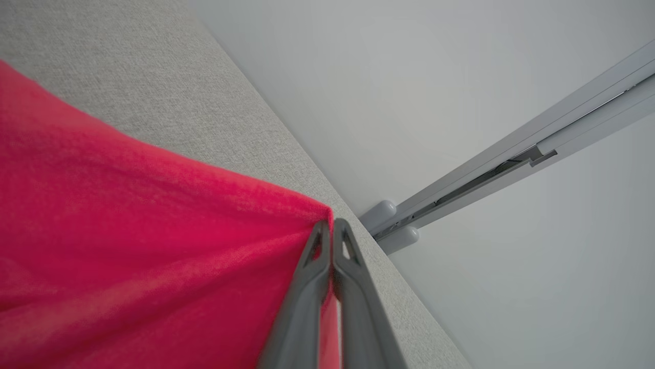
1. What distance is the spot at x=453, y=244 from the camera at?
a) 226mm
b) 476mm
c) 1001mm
b
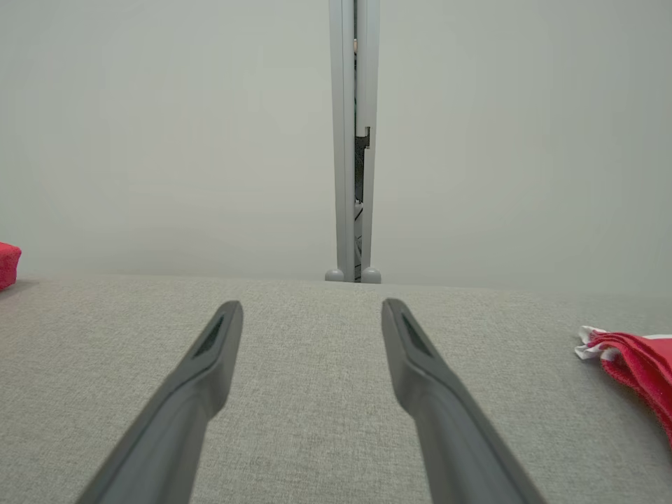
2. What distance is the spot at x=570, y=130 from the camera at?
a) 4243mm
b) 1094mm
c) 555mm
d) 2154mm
c
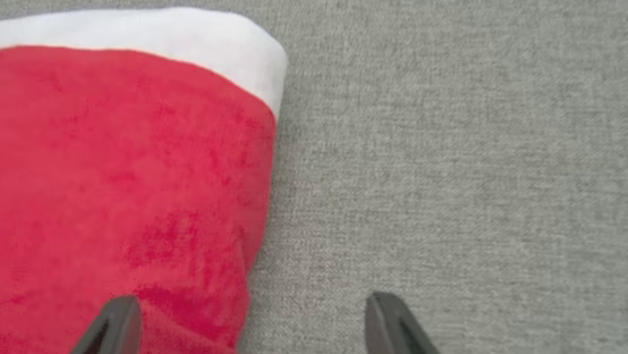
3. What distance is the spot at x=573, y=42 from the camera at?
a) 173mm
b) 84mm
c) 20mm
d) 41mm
a
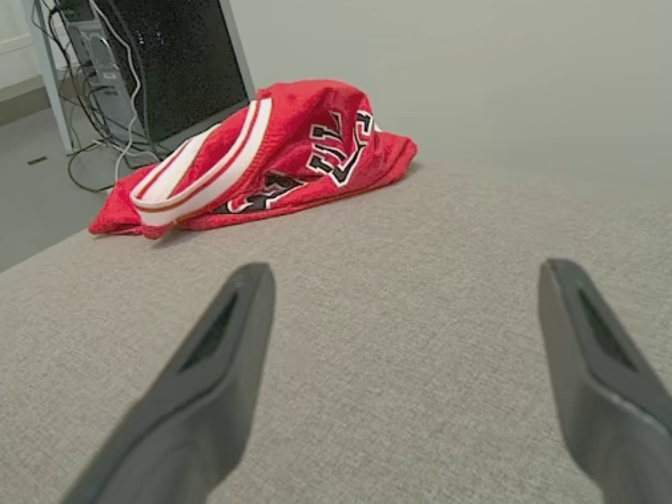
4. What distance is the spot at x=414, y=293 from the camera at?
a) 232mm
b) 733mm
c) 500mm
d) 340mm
d
